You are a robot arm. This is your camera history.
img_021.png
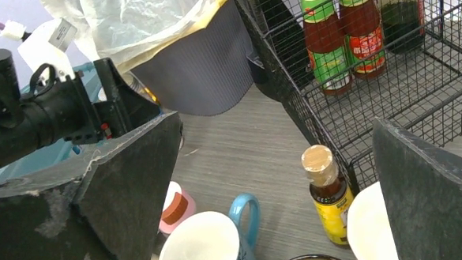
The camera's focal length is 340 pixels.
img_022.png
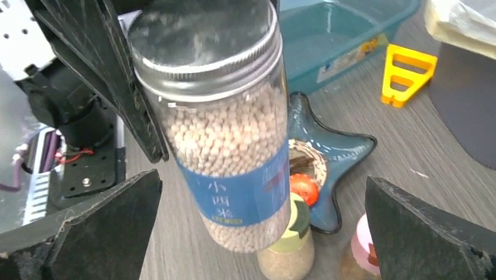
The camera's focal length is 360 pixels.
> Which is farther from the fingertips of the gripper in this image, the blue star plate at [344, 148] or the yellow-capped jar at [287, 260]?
The blue star plate.
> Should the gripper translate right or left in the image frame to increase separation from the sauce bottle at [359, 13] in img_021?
Left.
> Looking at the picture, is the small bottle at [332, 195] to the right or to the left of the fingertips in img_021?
Right.
